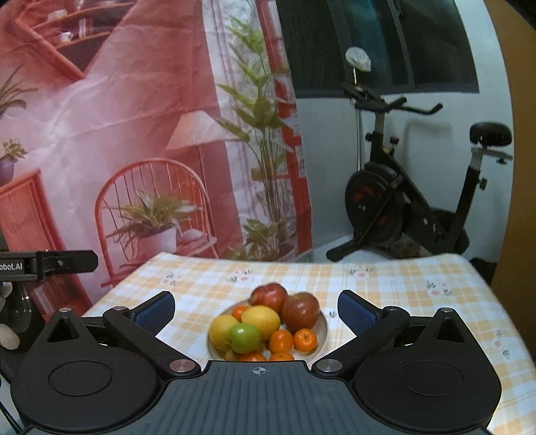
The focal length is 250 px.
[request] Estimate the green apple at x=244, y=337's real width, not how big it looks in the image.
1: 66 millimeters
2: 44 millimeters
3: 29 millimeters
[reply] 2: 44 millimeters
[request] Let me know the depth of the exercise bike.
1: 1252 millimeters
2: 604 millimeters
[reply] 1: 1252 millimeters
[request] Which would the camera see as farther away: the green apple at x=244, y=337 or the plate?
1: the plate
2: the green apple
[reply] 1: the plate
